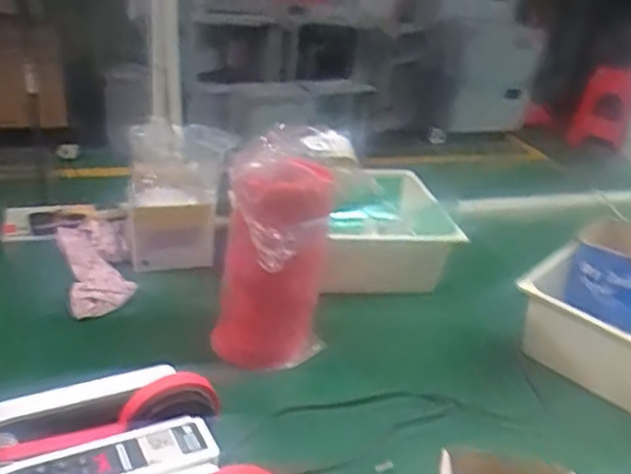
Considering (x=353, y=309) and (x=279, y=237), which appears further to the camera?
(x=353, y=309)

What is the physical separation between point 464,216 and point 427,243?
203mm

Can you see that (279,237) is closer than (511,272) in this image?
Yes

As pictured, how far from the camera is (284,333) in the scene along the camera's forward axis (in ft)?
2.911

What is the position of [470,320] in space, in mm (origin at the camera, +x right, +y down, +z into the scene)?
(254, 137, 1090)

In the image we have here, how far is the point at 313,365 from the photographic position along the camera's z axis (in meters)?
0.922

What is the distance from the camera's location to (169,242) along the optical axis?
1.058 meters

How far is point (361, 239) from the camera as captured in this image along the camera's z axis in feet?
3.319

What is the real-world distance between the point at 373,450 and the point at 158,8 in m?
0.709

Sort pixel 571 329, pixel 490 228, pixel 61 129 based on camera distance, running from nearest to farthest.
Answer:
pixel 571 329, pixel 490 228, pixel 61 129

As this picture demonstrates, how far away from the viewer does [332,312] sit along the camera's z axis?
3.392ft

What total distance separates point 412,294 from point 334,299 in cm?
14.3

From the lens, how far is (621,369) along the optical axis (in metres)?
0.962

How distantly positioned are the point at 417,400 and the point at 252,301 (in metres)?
0.249

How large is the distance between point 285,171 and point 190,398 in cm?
29.5

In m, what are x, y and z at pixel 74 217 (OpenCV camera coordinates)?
(-0.415, -0.033, 1.151)

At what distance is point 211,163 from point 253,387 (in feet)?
1.466

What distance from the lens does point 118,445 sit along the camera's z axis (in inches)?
22.17

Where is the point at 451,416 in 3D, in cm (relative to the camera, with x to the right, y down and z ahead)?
(16.9, 22.4, 83.1)

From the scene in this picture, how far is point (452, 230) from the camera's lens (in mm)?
1055

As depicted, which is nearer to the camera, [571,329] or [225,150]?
[571,329]

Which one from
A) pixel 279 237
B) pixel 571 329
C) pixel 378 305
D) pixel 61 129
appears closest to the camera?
pixel 279 237

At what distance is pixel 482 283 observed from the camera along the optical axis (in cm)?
112.6
